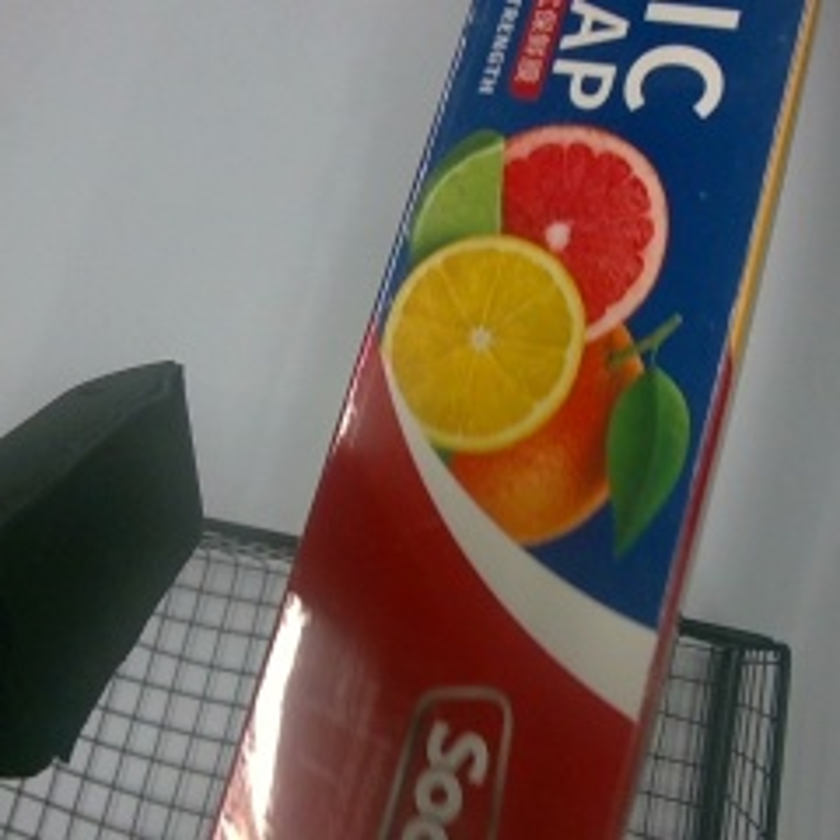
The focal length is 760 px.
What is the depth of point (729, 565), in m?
0.271
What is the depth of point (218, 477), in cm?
31.4
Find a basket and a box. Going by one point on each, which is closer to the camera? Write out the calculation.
Basket: at (138, 789), depth ≈ 28.2 cm
Box: at (467, 666), depth ≈ 9.1 cm
Depths: 9.1 < 28.2
Closer: box
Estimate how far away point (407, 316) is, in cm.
10.4
